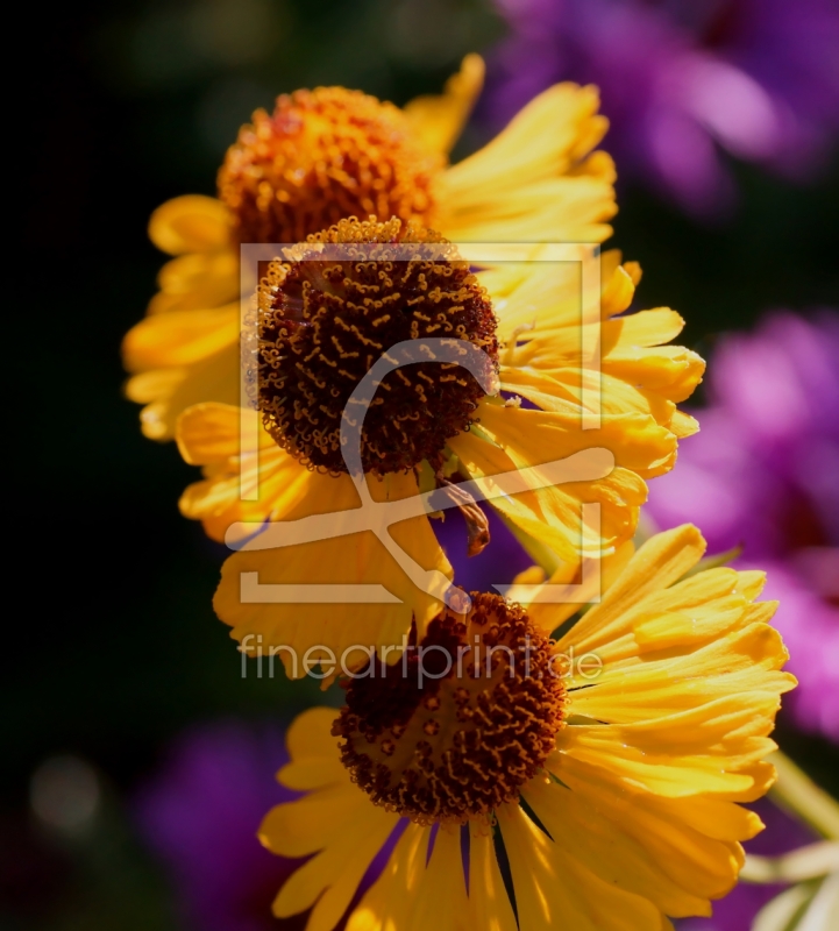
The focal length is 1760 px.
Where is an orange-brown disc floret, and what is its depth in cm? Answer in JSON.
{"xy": [357, 334], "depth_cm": 13.5}
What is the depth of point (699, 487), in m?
0.19
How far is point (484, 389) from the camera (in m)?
0.14
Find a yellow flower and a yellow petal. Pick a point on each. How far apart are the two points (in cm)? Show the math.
Yellow flower: pixel (425, 428), depth ≈ 13.5 cm
Yellow petal: pixel (334, 570), depth ≈ 13.6 cm
Gap in the image plane ≈ 1.3 cm
Depth gap = 13.6 - 13.5 = 0.1 cm
Total distance = √(gap in the image plane² + depth gap²) = √(1.3² + 0.1²) = 1.3 cm
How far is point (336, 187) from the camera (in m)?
0.16
